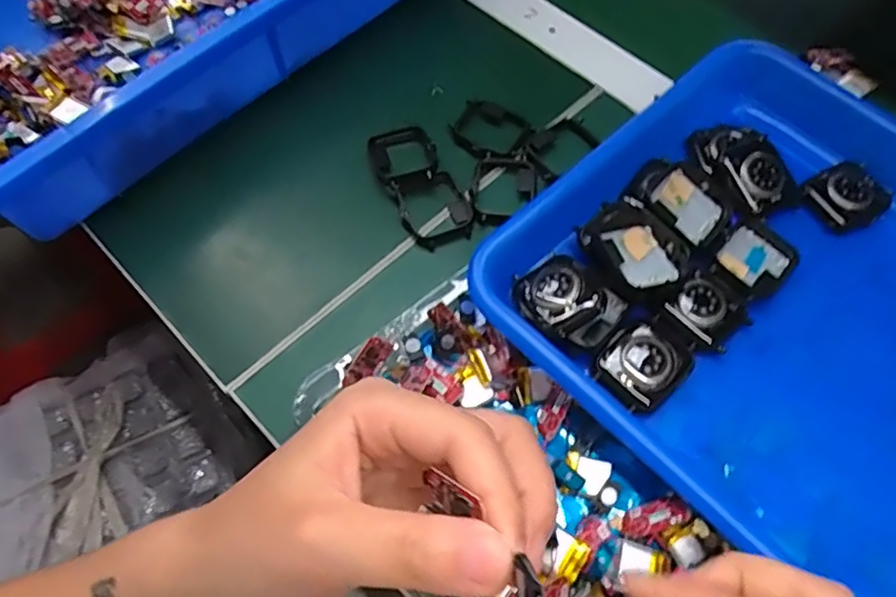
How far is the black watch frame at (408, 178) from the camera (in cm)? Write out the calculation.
Opposite edges: (368, 159), (438, 159)
Actual size ≈ 4.2 cm
Size in the image = 438 − 368 = 70 px
Focal length ≈ 610 px
Distance from the camera = focal length × actual size ÷ size in the image = 610 × 4.2 ÷ 70 = 36.6 cm
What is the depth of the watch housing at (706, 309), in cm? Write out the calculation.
Opposite edges: (690, 271), (749, 326)
Actual size ≈ 3.9 cm
Size in the image = √((749 − 690)² + (326 − 271)²) = 81 px
Distance from the camera = focal length × actual size ÷ size in the image = 610 × 3.9 ÷ 81 = 29.4 cm
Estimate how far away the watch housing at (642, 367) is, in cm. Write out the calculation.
Opposite edges: (672, 329), (613, 396)
Actual size ≈ 4.2 cm
Size in the image = √((672 − 613)² + (396 − 329)²) = 89 px
Distance from the camera = focal length × actual size ÷ size in the image = 610 × 4.2 ÷ 89 = 28.8 cm
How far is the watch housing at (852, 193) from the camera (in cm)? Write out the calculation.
Opposite edges: (819, 171), (871, 223)
Actual size ≈ 4.0 cm
Size in the image = √((871 − 819)² + (223 − 171)²) = 74 px
Distance from the camera = focal length × actual size ÷ size in the image = 610 × 4.0 ÷ 74 = 33.0 cm
